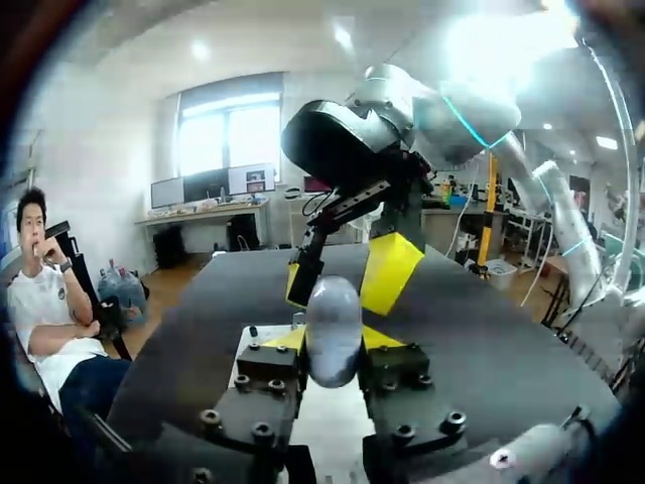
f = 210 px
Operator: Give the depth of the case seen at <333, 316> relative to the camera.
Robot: roughly 7.8 centimetres
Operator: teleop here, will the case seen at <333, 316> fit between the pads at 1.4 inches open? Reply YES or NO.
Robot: YES
